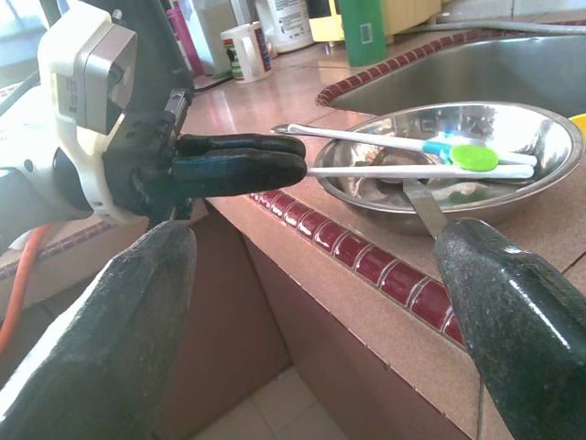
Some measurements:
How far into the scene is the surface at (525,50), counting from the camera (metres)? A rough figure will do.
about 0.53 metres
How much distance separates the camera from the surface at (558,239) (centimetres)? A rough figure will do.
about 17 centimetres
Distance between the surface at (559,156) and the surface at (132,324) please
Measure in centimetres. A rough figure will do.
about 22 centimetres
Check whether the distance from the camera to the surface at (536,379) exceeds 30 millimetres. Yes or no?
yes
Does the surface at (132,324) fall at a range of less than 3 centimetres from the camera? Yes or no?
no
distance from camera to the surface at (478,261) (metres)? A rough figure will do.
about 0.08 metres
